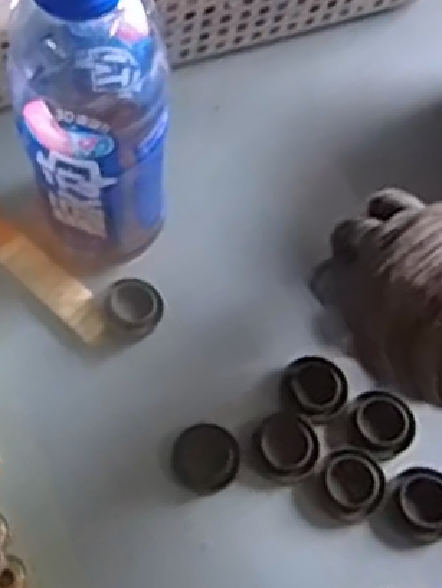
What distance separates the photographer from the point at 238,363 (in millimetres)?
501

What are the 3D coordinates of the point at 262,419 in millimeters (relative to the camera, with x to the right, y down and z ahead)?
(19, 60, 483)

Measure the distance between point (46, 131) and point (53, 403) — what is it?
0.494ft

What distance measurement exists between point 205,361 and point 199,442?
0.043 m

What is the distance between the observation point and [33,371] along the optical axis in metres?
0.489

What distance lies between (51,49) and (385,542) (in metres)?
0.270

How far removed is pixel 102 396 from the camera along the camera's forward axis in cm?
48.6

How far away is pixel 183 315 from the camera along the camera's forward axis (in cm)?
51.1

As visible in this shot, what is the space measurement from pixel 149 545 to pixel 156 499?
21 mm

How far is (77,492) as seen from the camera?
0.465m

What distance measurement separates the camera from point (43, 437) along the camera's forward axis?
475 millimetres

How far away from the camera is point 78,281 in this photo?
0.511m

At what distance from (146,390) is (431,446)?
0.140 m

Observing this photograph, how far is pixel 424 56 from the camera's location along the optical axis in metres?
0.604

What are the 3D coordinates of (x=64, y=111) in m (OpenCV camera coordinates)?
(-0.065, -0.075, 0.385)

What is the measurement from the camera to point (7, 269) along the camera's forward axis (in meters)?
0.513

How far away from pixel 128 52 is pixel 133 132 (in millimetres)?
39

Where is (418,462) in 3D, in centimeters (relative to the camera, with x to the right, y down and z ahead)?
(9.3, 7.9, 48.0)
